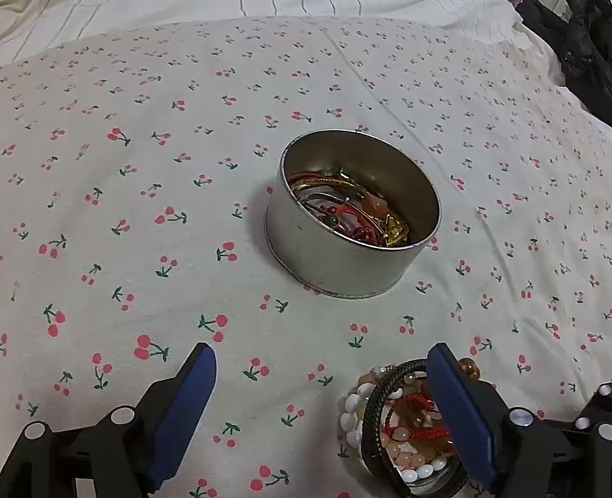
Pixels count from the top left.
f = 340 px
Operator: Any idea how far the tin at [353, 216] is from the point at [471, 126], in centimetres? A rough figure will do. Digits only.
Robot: 22
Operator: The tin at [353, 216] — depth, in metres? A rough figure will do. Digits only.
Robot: 0.21
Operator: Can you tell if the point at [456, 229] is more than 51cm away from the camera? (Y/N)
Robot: N
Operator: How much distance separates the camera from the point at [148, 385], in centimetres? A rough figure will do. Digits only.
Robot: 14
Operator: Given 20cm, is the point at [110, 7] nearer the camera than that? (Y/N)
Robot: N
